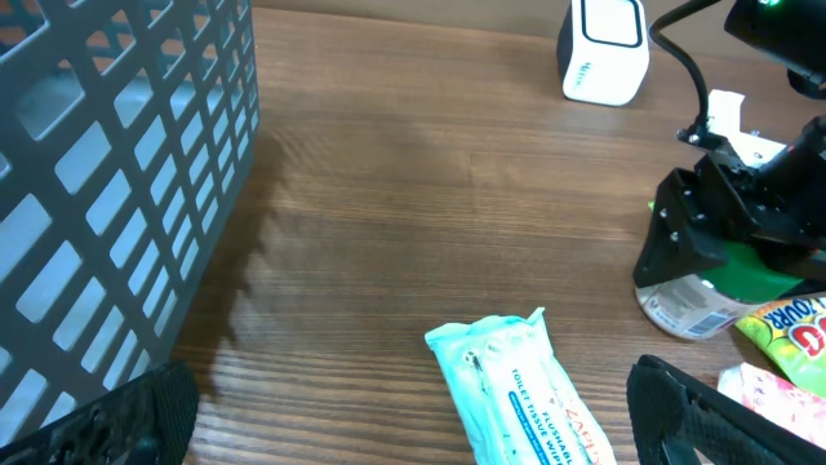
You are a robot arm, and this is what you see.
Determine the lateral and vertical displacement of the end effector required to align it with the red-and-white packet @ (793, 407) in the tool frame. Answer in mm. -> 235 to the right, 138 down
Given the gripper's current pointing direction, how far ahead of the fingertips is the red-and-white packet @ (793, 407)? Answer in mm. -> 113
